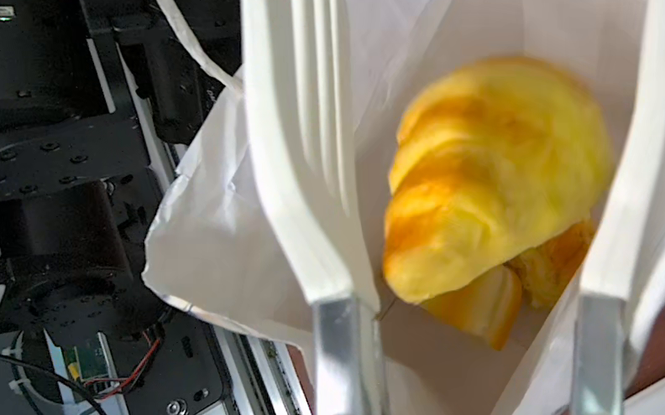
the depth at the spot at pixel <426, 25>? (in cm) Answer: roughly 23.9 cm
Does the gap between the lens and the spot at pixel <180, 404> exceed 100 cm? (yes/no) Answer: no
Order the spot at pixel <2, 178> and the spot at pixel <260, 411> by distance to the camera: which is closest? Answer: the spot at pixel <2, 178>
Straight-line distance, the spot at pixel <643, 175> to the spot at pixel <2, 178>? (in cm) Answer: roughly 25.4 cm
Please determine whether the spot at pixel <196, 193> is closer to the camera than the spot at pixel <28, 356>. (yes/no) Answer: yes
What's the spatial distance between the spot at pixel <28, 356> and the spot at pixel <426, 25>? (in cm) Answer: roughly 39.4 cm
does the camera sit more than 4 cm from the spot at pixel <643, 175>
(yes/no) Answer: yes
